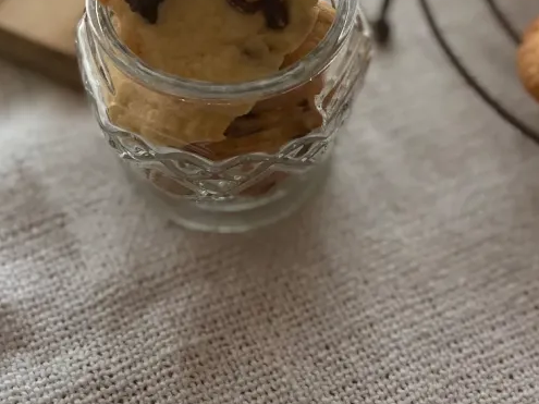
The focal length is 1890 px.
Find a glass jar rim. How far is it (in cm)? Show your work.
Pixel: (232, 90)
Endpoints: (112, 61), (350, 33)
Size in the image = √((350 - 112)² + (61 - 33)²) = 240 px
Real size ≈ 5.8 cm
Distance from the camera = focal length × real size / size in the image = 1890 × 5.8 / 240 = 45.7 cm
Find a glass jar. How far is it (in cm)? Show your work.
Pixel: (230, 122)
Endpoints: (106, 136), (354, 98)
Size in the image = √((354 - 106)² + (136 - 98)²) = 251 px
Real size ≈ 6.3 cm
Distance from the camera = focal length × real size / size in the image = 1890 × 6.3 / 251 = 47.4 cm
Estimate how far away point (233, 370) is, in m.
0.485
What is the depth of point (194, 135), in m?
0.461
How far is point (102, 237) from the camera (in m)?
0.511
